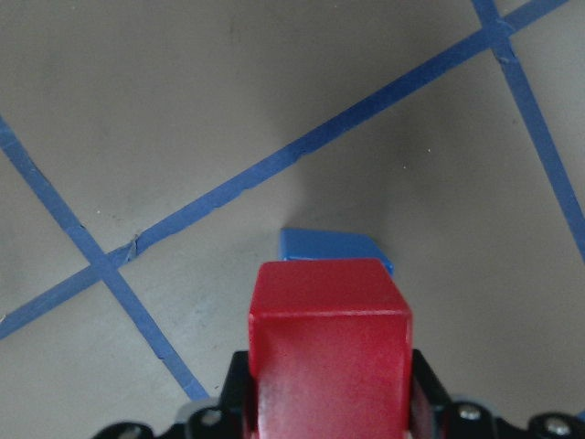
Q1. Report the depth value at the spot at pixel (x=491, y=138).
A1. 225 mm

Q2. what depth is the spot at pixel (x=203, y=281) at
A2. 234 mm

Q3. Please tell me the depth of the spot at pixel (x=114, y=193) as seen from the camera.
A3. 221 mm

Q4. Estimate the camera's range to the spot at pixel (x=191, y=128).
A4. 215 mm

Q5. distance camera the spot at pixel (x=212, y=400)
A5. 253 mm

